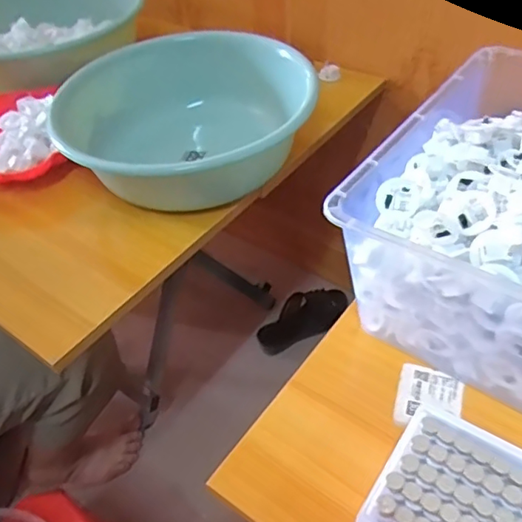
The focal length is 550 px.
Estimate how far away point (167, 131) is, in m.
0.599
